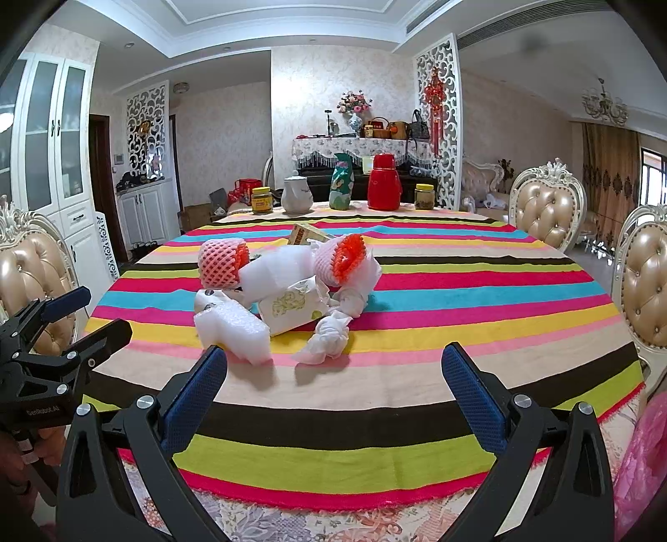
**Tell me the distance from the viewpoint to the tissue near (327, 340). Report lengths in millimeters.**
275 millimeters

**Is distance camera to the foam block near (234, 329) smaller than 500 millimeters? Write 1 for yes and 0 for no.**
1

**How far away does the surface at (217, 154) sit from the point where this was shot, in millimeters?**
3528 millimeters

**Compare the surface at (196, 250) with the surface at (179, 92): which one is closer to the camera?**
The surface at (196, 250)

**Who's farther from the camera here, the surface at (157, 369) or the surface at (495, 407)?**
The surface at (157, 369)

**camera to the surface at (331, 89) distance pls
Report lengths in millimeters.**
2467 millimeters

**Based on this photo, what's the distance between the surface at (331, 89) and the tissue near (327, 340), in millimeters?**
3158 millimeters

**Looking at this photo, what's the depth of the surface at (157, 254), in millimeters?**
633 millimeters

